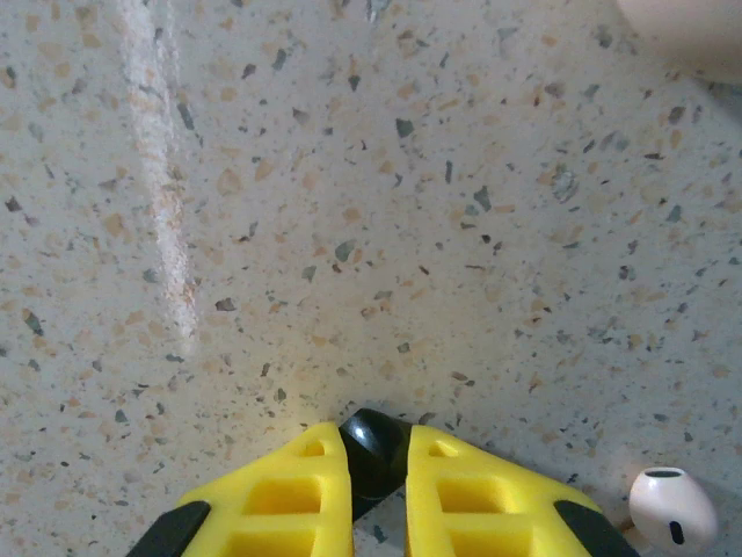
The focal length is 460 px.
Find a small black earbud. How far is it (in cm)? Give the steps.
Location: (371, 456)
Edges: (373, 410), (387, 497)
Span in the image = √((387 - 373)² + (497 - 410)²) = 88 px
Real span ≈ 1.6 cm
Depth = focal length · real span / span in the image = 460 · 1.6 / 88 = 8.4 cm
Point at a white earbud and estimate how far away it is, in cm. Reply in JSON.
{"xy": [673, 506], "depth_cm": 8.9}
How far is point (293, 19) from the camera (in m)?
0.068
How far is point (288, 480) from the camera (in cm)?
7.0
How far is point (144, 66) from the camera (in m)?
0.070
